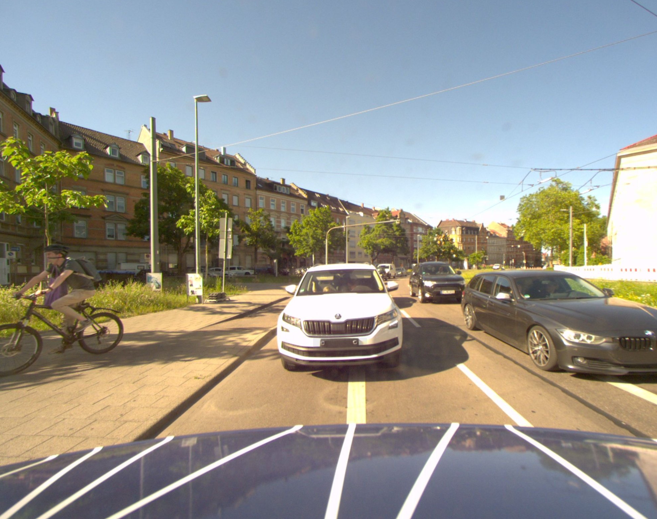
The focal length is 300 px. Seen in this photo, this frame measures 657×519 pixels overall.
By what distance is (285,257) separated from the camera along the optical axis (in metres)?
74.9

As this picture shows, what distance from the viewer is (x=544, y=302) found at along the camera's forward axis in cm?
556

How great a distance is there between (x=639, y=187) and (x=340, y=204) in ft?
193

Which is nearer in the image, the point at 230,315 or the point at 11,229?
the point at 230,315

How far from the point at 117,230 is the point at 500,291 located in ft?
158

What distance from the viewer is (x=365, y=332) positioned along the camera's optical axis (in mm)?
3921

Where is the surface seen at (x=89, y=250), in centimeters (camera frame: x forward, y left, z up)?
(4023, 2918, 98)

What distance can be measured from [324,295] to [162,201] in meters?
38.0

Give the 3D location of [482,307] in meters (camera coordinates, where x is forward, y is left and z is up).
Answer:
(5.96, -3.19, -0.98)

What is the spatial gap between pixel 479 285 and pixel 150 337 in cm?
773

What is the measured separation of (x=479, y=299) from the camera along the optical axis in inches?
242

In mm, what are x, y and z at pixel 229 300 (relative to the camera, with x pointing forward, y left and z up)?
(15001, 4654, -2029)

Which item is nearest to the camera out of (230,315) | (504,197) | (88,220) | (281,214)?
(230,315)

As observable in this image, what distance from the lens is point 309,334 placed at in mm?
4164

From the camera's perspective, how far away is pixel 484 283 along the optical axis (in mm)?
6368

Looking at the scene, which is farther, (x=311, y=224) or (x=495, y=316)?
(x=311, y=224)

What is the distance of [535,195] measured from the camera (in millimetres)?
56710

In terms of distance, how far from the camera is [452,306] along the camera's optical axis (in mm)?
11569

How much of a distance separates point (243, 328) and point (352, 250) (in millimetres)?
71102

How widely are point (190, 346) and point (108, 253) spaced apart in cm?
4326

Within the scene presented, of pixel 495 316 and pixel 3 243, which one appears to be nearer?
pixel 495 316

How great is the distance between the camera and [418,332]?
7.41 m

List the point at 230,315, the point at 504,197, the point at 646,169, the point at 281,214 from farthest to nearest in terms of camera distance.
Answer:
the point at 281,214 → the point at 646,169 → the point at 504,197 → the point at 230,315
